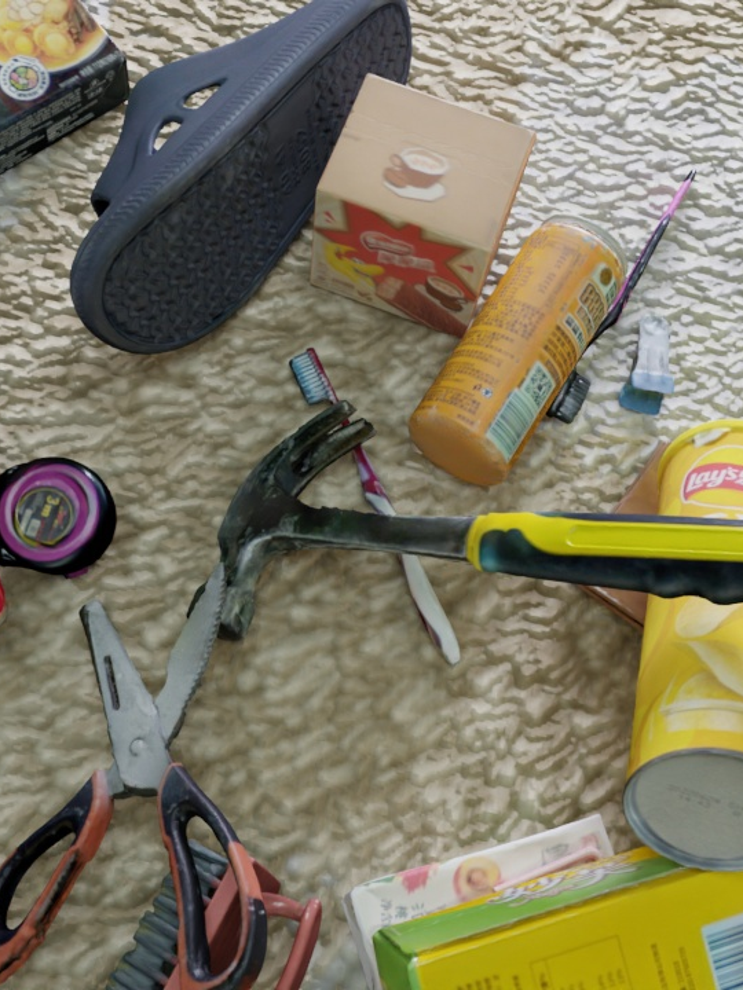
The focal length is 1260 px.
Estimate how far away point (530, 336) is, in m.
0.632
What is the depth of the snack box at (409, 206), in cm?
66.4
